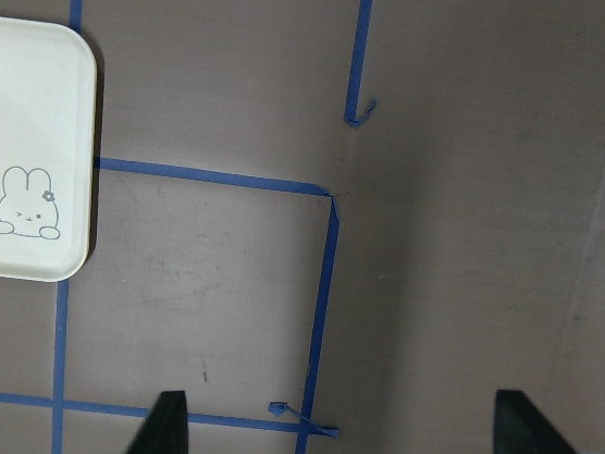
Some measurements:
The camera sees the surface at [70, 330] at a depth of 18.8 inches.
From where the picture was taken, the surface at [108, 66] is about 16.9 inches away.
Between the surface at [509, 69] and the surface at [596, 410], the one lying at greater depth is the surface at [596, 410].
The segment joining the surface at [165, 183] and the surface at [596, 410] has a length of 18.8 inches.
The estimated depth of the surface at [162, 277] from the camera is 18.5 inches.
In this image, the depth of the surface at [0, 396] is roughly 19.4 inches.
Judging by eye, the surface at [165, 183] is 17.8 inches from the camera.
